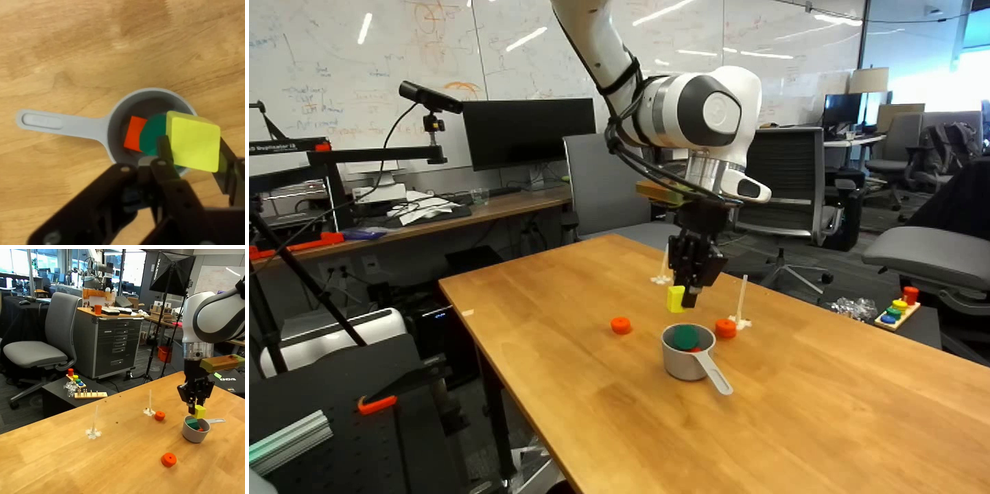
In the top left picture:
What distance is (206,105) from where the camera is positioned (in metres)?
0.269

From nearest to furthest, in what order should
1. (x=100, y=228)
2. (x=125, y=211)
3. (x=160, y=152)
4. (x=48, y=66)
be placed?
1. (x=100, y=228)
2. (x=125, y=211)
3. (x=160, y=152)
4. (x=48, y=66)

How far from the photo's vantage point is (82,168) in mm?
291

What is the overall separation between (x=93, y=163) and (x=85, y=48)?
0.428ft

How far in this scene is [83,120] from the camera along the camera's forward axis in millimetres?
229

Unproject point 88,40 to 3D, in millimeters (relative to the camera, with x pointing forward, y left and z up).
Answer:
(284, 37, 92)

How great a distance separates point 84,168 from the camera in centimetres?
29.1

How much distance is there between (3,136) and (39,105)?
0.186 ft

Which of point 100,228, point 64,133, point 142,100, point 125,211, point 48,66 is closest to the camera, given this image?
point 100,228

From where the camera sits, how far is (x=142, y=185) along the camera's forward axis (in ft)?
0.385

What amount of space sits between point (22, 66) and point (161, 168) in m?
0.237

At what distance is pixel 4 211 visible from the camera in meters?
0.307

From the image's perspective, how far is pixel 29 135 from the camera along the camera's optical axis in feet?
0.979

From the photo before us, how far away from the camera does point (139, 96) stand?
0.243 m

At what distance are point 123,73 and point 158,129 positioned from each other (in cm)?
9.3

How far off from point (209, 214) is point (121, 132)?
0.189m

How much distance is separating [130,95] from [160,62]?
0.073 meters

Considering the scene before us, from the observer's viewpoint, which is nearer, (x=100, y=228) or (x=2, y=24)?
(x=100, y=228)

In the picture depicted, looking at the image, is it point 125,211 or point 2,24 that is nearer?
point 125,211

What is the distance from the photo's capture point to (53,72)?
0.292 metres

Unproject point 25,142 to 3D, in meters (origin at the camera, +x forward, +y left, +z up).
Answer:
(0.299, 0.111, -0.024)

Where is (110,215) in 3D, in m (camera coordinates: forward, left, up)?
(0.103, 0.005, -0.038)

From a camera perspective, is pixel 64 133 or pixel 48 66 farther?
pixel 48 66
